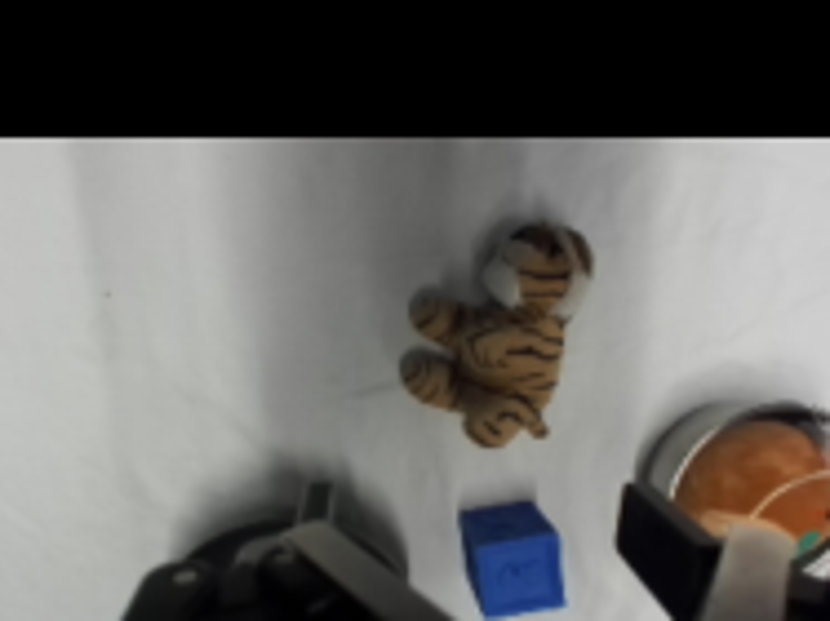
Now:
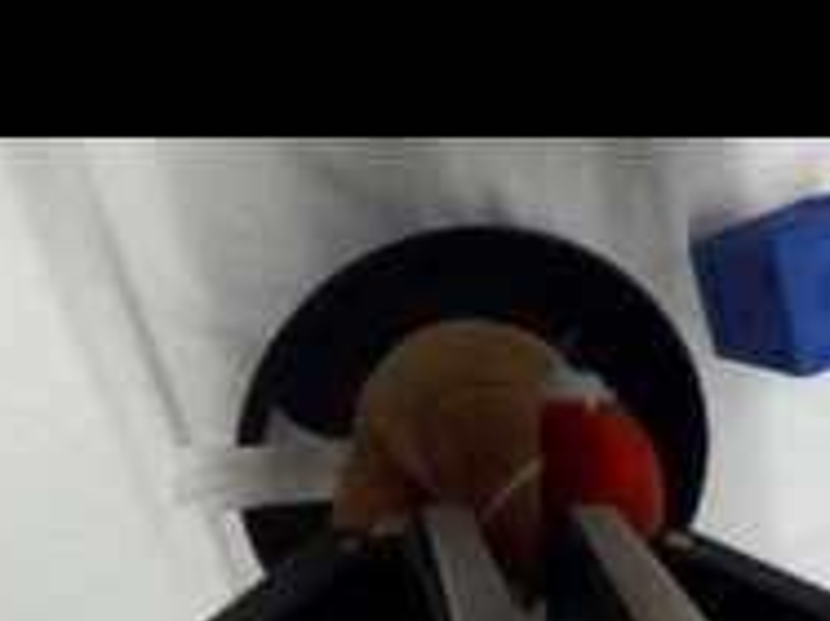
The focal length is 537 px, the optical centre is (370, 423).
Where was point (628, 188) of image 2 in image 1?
[426, 475]
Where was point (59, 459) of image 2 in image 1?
[34, 563]
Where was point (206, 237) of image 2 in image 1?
[163, 452]
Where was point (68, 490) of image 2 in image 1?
[36, 583]
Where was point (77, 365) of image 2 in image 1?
[61, 509]
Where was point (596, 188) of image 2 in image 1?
[408, 472]
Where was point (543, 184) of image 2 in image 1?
[377, 463]
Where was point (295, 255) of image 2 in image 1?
[218, 472]
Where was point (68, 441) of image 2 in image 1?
[43, 553]
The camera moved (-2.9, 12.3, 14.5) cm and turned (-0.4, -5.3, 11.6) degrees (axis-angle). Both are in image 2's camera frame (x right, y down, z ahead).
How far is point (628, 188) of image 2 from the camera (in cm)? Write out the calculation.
Same point in image 1: (426, 475)
Lens distortion: small
Without the rotation = (426, 475) rotated by (0.4, 5.3, -11.6) degrees = (486, 454)
Parallax in y = 454 - 188 = 266 px
Pixels from centre = 454 - 423 = 31 px
Depth = (focal length * move down - pixels from centre * move ahead) / parallax = (537 * 12.3 - 31 * 14.5) / 266 = (6605.1 - 449.5) / 266 = 6155.6 / 266 = 23.1 cm
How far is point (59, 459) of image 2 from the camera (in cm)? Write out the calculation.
Same point in image 1: (34, 563)
Lens distortion: small
Without the rotation = (34, 563) rotated by (0.4, 5.3, -11.6) degrees = (132, 609)
Parallax in y = 609 - 459 = 150 px
Pixels from centre = 609 - 423 = 186 px
Depth = (focal length * move down - pixels from centre * move ahead) / parallax = (537 * 12.3 - 186 * 14.5) / 150 = (6605.1 - 2697) / 150 = 3908.1 / 150 = 26.1 cm
